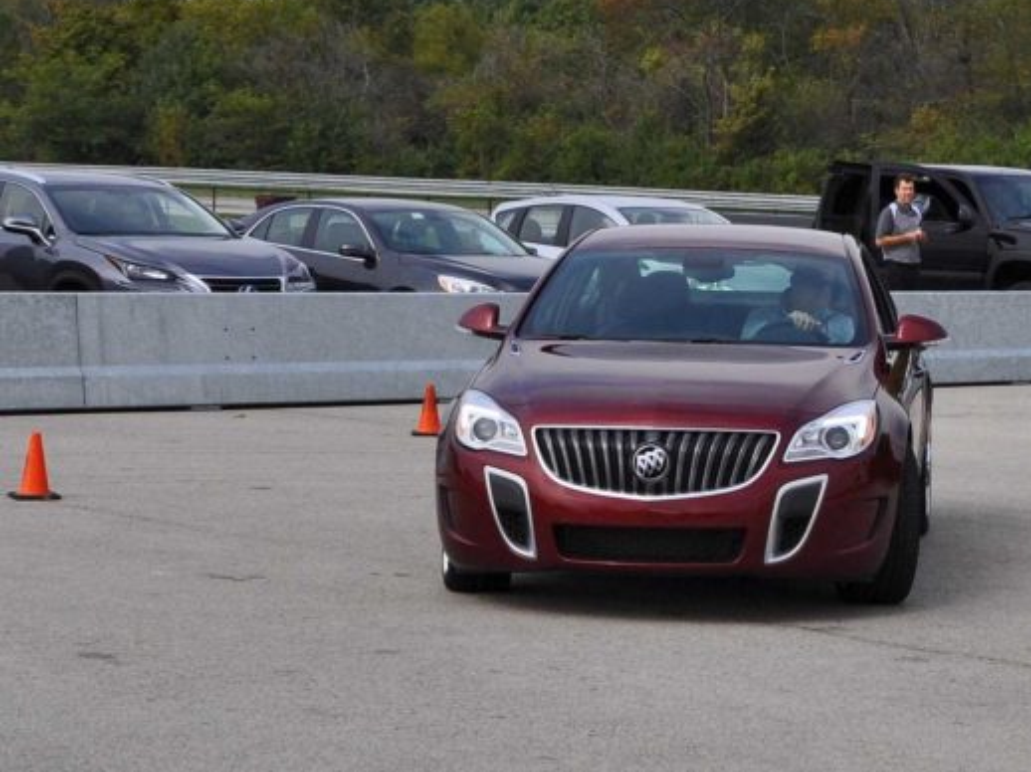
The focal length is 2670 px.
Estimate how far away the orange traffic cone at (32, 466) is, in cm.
1270.3
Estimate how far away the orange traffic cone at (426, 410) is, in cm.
1690.6
